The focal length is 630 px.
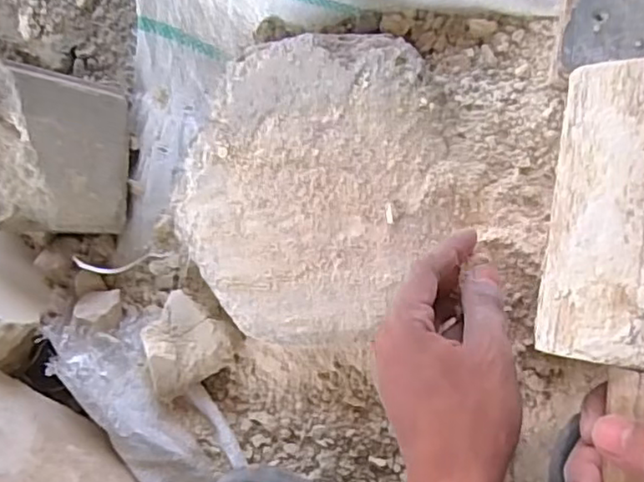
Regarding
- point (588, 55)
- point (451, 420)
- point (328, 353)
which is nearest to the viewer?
point (451, 420)

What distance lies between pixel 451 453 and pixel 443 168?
17.0 centimetres

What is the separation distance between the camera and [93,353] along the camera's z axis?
442mm

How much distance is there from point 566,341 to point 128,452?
1.009 feet

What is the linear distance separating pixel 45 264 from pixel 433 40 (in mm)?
326

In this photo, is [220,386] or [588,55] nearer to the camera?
[588,55]

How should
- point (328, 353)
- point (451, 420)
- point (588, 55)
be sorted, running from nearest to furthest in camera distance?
point (451, 420) → point (588, 55) → point (328, 353)

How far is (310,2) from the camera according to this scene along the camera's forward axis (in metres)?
0.441

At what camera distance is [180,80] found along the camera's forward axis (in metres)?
0.458

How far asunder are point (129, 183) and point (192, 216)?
83mm

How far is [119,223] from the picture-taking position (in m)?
0.454

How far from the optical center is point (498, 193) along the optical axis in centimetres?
37.9

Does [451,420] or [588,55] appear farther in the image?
[588,55]

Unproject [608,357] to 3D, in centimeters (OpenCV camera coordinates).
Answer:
(12.3, 5.0, 26.7)

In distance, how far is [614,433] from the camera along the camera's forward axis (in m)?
0.251

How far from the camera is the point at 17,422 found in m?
0.416

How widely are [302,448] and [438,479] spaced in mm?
180

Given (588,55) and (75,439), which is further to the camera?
(75,439)

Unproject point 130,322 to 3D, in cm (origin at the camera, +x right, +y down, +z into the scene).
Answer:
(-14.2, 6.1, 46.9)

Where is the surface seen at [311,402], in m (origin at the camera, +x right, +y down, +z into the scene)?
(-0.008, 0.112, 0.435)

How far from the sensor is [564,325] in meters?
0.282

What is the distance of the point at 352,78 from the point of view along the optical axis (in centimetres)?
38.2

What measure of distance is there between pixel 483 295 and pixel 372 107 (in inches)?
5.16
